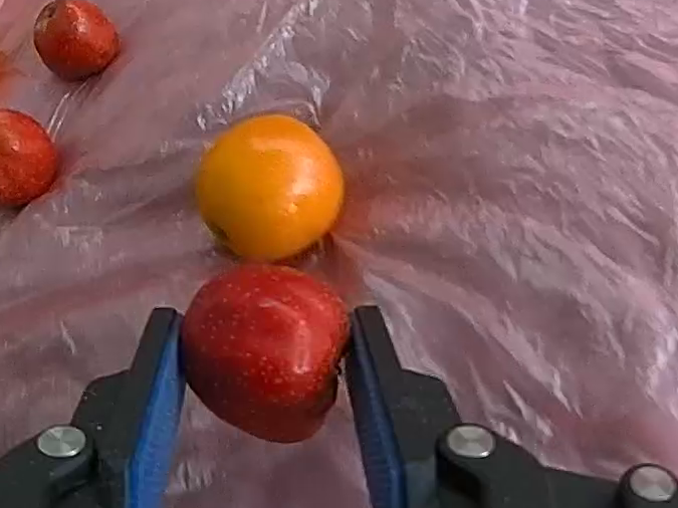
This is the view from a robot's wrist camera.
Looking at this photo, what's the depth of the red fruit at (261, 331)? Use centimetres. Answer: 10.1 cm
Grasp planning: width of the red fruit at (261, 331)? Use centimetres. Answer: 2.8 cm
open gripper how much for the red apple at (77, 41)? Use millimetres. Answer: 30 mm
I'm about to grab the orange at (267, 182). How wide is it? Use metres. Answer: 0.036 m
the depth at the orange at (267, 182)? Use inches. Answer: 5.9 in
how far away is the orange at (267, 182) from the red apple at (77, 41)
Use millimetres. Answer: 109 mm
